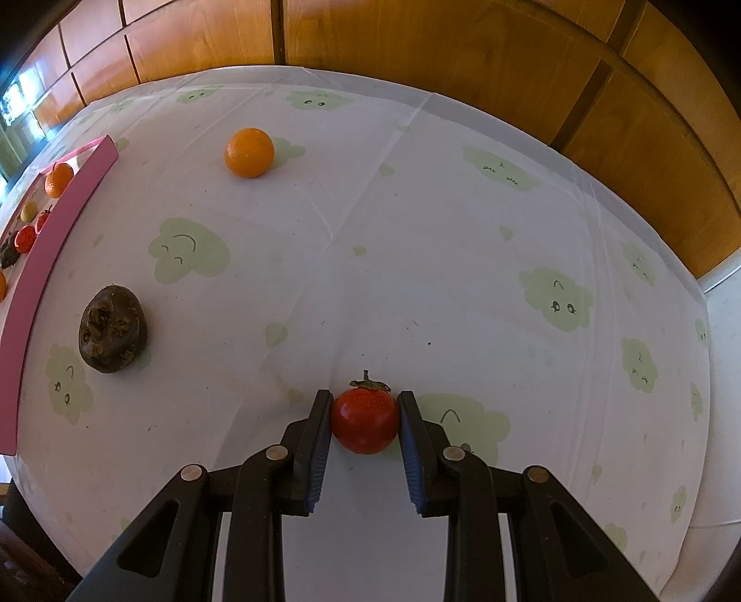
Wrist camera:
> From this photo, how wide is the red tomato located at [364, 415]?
1.1 inches
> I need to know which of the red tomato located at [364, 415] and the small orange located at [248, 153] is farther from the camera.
The small orange
